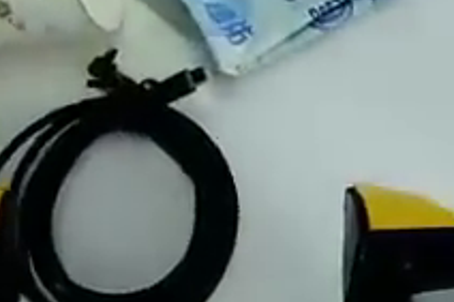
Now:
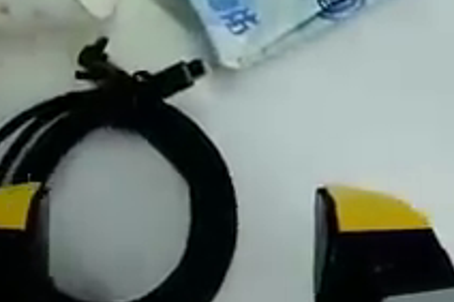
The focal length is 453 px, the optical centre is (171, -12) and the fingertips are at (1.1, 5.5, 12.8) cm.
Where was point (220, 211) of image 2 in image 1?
[222, 208]
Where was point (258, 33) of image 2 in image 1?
[253, 43]
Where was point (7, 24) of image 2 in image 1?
[22, 39]
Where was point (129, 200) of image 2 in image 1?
[137, 198]
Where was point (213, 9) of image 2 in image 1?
[213, 21]
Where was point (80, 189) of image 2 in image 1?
[91, 189]
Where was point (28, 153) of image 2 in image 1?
[44, 157]
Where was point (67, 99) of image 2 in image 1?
[79, 107]
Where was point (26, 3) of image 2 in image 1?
[40, 18]
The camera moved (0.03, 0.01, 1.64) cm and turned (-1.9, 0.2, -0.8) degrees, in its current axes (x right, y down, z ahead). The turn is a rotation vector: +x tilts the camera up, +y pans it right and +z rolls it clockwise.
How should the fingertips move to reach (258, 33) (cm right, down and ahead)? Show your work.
Same point in image 1: (253, 43)
Lens distortion: small
Without the rotation = (253, 43) rotated by (1.9, -0.2, 0.8) degrees = (250, 29)
Parallax in x = 250 - 258 = -8 px, too small to triangulate
Depth ~ 17.9 cm
Right of the camera = (x - centre x) * depth / focal length = (258 - 171) * 17.9 / 453 = 3.4 cm
Down from the camera = (y - centre y) * depth / focal length = (33 - (-12)) * 17.9 / 453 = 1.8 cm
From the fingertips = (right, down, depth) - fingertips = (3.4, 1.8, 17.9) - (1.1, 5.5, 12.8) = (2.3, -3.7, 5.1) cm
Is that point where the fingertips would close? no
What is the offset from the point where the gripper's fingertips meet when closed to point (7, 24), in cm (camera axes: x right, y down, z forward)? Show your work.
Same point in image 1: (22, 39)
Lens distortion: small
Without the rotation = (22, 39) rotated by (1.9, -0.2, 0.8) degrees = (20, 22)
Parallax in x = 20 - 7 = 13 px
Pixels from centre = 20 - 171 = -151 px
Depth = (focal length * move right - pixels from centre * move ahead) / parallax = (453 * 0.03 - (-151) * 1.64) / 13 = (13.59 - (-247.64)) / 13 = 261.23 / 13 = 20.1 cm
Right of the camera ~ -7.7 cm
Down from the camera ~ 1.7 cm
From the fingertips = (right, down, depth) - fingertips = (-7.7, 1.7, 20.1) - (1.1, 5.5, 12.8) = (-8.8, -3.8, 7.3) cm
Is that point where the fingertips would close? no
